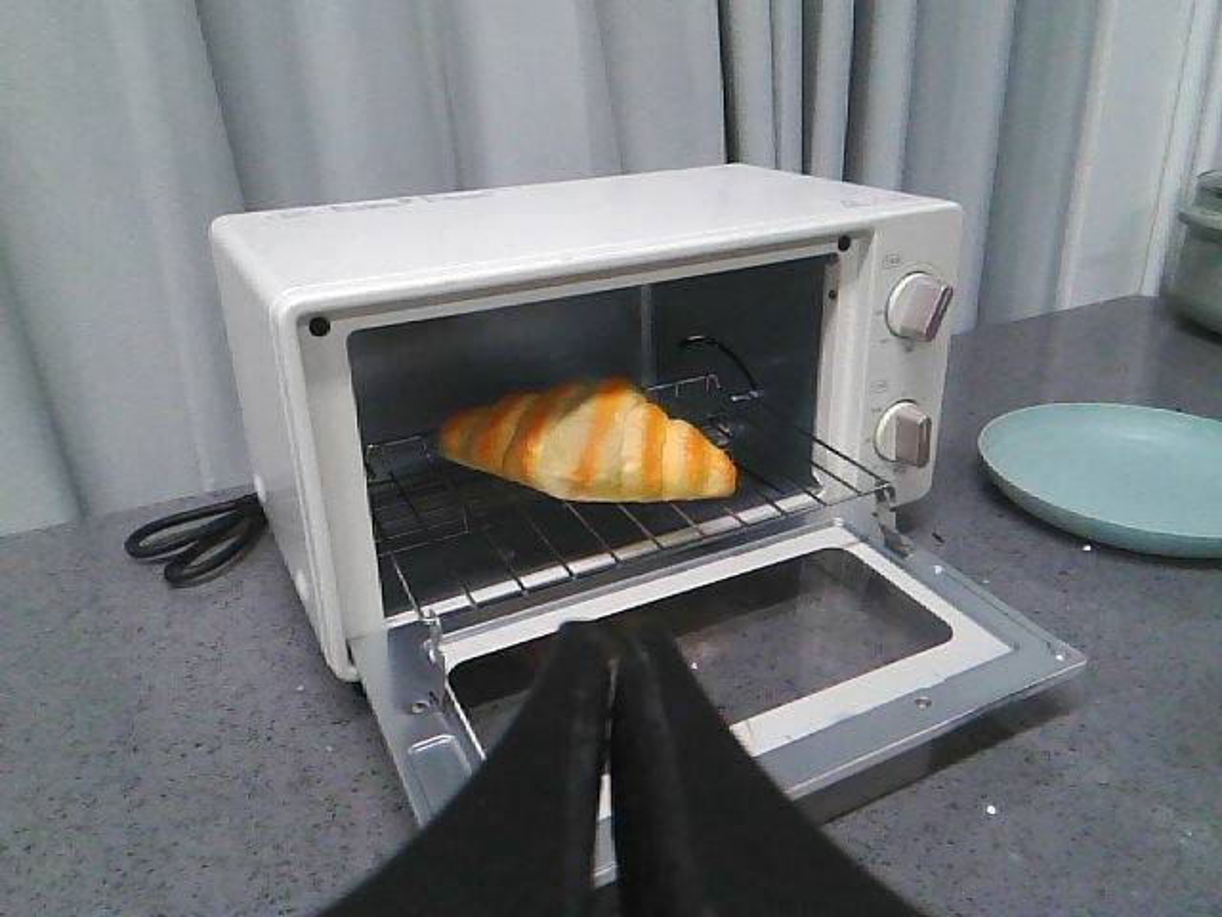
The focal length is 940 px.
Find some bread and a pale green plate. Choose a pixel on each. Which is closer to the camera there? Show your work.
Bread: pixel (579, 440), depth: about 44.9 cm
Pale green plate: pixel (1127, 476), depth: about 63.4 cm
Compare the depths: 44.9 < 63.4
Closer to the camera: bread
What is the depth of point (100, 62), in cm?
56.2
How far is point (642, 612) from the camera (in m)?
0.473
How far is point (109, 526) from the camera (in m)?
0.618
